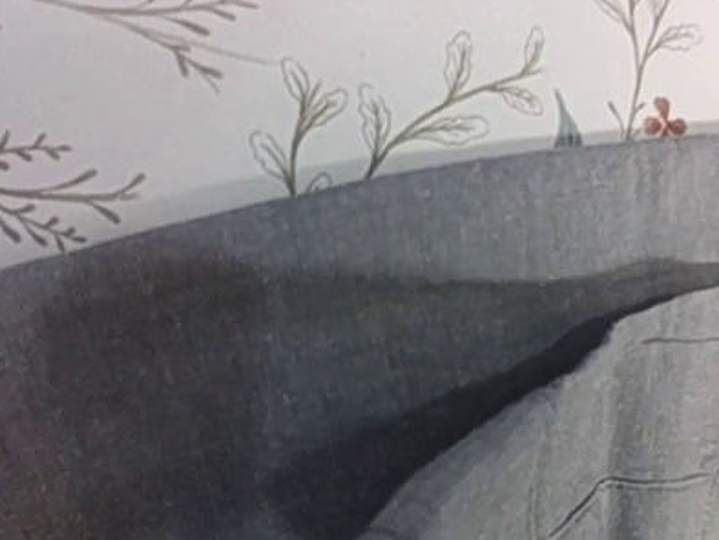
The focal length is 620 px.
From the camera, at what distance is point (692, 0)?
146mm

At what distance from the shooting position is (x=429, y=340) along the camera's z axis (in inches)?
4.95

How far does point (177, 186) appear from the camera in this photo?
11.8cm

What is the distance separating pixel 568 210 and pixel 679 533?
89 millimetres

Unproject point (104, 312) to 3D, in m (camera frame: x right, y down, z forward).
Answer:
(-0.048, 0.007, 0.110)

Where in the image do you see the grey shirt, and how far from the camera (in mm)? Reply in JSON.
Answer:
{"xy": [625, 433], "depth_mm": 131}

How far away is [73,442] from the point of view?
0.357ft

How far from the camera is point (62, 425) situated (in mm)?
108

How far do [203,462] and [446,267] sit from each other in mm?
63

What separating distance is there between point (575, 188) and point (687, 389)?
5.7 centimetres

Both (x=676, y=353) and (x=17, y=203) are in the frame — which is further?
(x=676, y=353)

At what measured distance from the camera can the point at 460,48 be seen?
13.1cm

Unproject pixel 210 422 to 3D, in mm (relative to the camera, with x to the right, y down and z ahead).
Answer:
(-29, 29, 115)

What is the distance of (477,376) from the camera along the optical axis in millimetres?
129

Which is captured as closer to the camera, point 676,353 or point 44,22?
point 44,22

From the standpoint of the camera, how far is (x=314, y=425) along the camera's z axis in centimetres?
12.0

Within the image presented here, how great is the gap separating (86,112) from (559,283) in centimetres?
10.7
